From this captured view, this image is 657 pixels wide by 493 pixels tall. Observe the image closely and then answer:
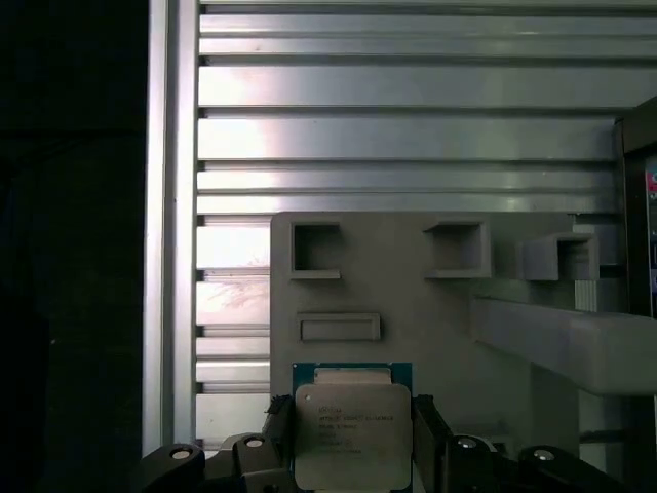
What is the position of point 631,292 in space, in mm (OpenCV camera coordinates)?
(212, 28, 279)

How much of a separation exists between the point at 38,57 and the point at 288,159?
1249 millimetres

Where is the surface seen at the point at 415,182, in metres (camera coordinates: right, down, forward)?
(0.065, -0.051, 0.299)

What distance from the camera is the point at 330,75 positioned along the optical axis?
301 millimetres

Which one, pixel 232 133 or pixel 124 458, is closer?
pixel 232 133

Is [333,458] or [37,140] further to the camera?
[37,140]

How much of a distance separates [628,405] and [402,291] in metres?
0.180

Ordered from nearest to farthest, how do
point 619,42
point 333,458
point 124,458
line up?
point 333,458 → point 619,42 → point 124,458

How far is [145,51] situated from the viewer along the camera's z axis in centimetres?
113.5

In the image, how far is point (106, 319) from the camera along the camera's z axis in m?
1.111

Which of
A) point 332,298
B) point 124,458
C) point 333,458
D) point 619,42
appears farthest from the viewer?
point 124,458

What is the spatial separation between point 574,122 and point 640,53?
75mm

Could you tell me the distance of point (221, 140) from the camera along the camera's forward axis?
298 mm

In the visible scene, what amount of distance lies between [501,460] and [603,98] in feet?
1.000

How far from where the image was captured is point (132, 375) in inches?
43.34

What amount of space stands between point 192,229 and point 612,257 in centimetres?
30.8

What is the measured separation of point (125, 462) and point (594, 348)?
1.253 metres

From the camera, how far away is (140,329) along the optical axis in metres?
1.109

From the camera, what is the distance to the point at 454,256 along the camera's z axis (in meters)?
0.288

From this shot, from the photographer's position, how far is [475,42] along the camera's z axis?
304mm

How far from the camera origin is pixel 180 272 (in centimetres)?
29.1

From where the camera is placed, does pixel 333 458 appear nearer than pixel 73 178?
Yes

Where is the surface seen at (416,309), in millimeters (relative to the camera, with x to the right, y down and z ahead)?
(63, 40, 286)
